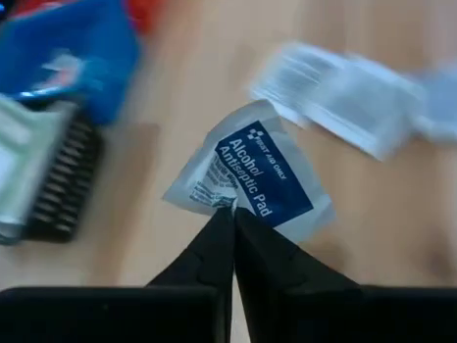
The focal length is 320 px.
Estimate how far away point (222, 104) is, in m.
0.235
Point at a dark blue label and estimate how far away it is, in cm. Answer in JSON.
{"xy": [249, 155], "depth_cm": 10.4}
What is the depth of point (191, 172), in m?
0.102
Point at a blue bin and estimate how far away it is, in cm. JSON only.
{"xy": [64, 50], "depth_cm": 33.9}
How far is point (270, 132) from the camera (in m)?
0.104
